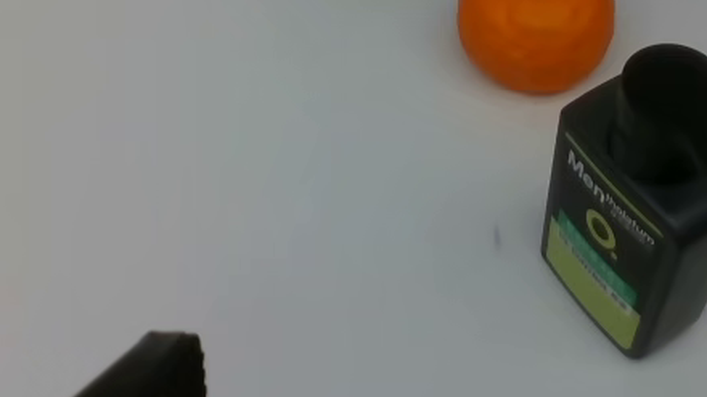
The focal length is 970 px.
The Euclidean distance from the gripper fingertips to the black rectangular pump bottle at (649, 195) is 7.9 inches.
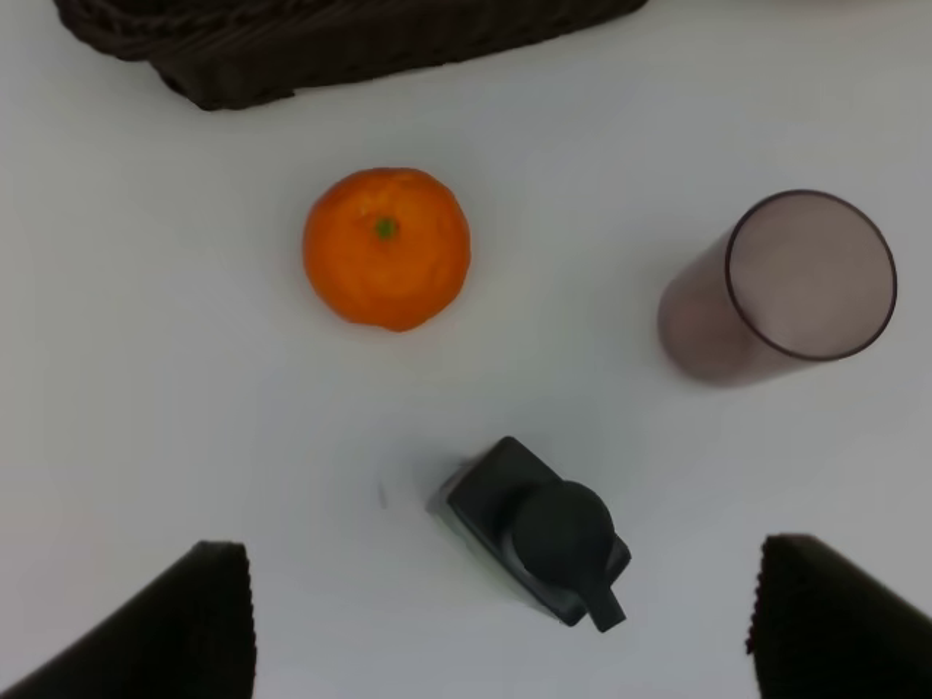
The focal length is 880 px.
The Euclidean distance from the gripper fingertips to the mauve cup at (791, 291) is 10.9 inches.
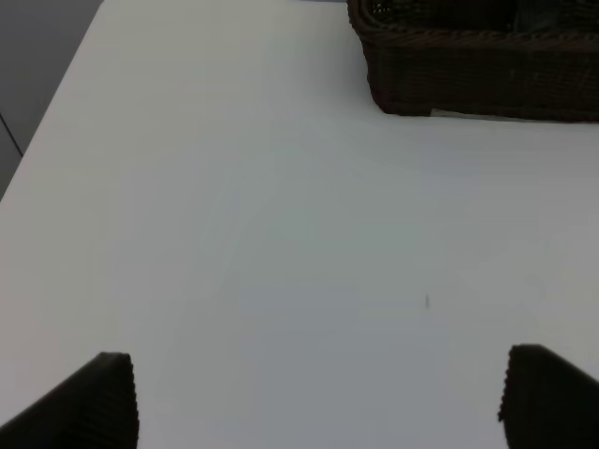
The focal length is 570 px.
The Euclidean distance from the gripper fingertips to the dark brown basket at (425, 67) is 15.7 inches.
